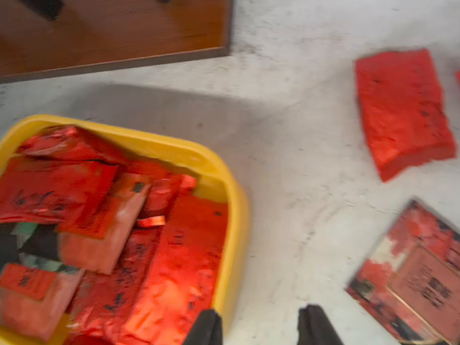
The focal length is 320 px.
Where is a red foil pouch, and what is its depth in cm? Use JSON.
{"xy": [65, 142], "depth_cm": 25.4}
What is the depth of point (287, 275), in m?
0.247
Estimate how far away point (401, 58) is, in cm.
24.0
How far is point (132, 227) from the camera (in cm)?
25.7
